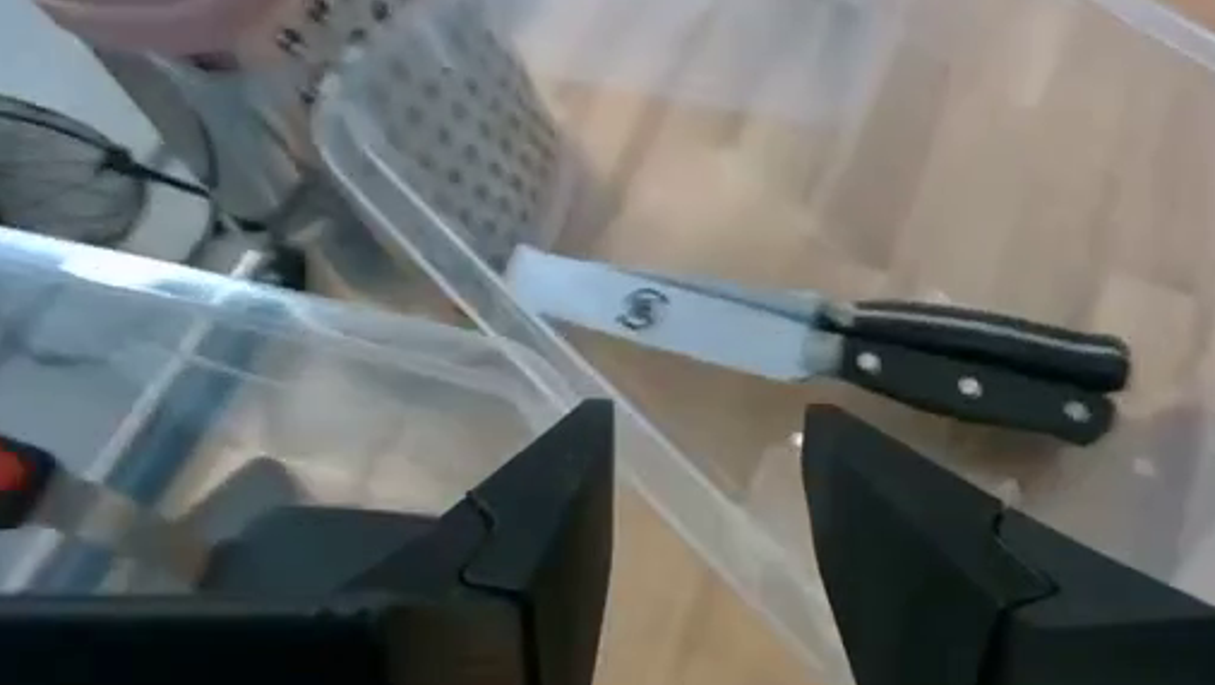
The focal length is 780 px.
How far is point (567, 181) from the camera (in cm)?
40.0
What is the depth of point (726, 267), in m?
0.376
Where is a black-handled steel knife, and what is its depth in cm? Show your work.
Position in the image: (985, 368)
Endpoints: (507, 272), (1105, 392)
Apparent size = √((1105 - 507)² + (392 - 272)²) = 610 px
True size ≈ 23.4 cm
Depth = focal length · true size / apparent size = 780 · 23.4 / 610 = 29.9 cm
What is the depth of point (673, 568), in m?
0.312
